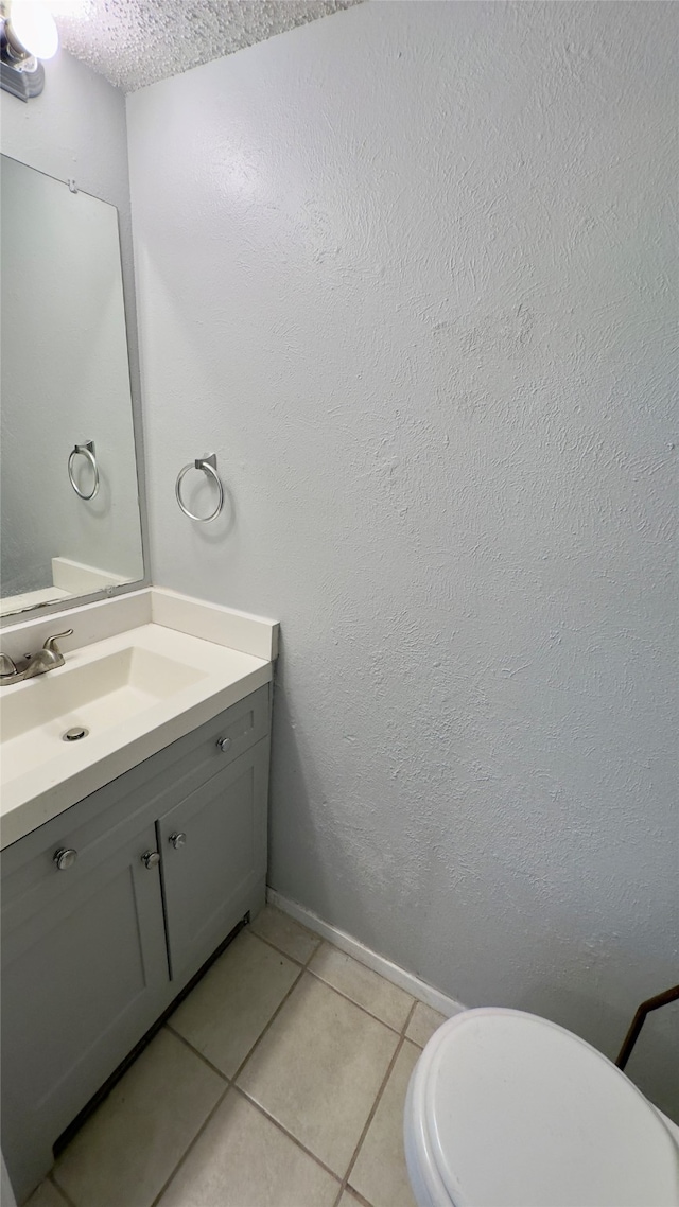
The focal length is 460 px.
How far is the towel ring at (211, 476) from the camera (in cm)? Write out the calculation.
Edge pixels: (202, 457), (202, 524)
Real size ~ 16.8 cm
Size in the image = 524 - 457 = 67 px
Distance from the camera = focal length * real size / size in the image = 460 * 16.8 / 67 = 115.3 cm
